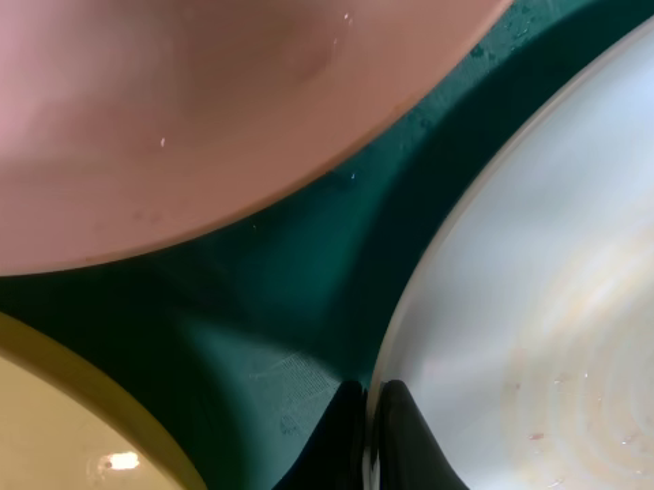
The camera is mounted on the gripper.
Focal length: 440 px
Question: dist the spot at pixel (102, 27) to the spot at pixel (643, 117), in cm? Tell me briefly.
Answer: Around 9.9 centimeters.

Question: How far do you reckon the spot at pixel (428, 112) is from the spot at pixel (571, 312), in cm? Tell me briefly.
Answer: Roughly 5.6 centimeters.

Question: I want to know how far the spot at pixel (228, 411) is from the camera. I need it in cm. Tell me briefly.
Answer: I'd say 10.4 centimeters.

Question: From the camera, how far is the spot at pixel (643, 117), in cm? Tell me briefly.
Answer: Around 8.0 centimeters.

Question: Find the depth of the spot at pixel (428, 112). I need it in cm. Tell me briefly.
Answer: The spot at pixel (428, 112) sits about 8.1 centimeters away.

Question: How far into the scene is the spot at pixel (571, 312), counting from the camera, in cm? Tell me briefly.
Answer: Approximately 9.5 centimeters.

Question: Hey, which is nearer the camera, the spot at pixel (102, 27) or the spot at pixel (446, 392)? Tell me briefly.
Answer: Going with the spot at pixel (102, 27).

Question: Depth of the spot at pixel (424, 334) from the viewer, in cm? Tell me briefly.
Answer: The spot at pixel (424, 334) sits about 9.5 centimeters away.

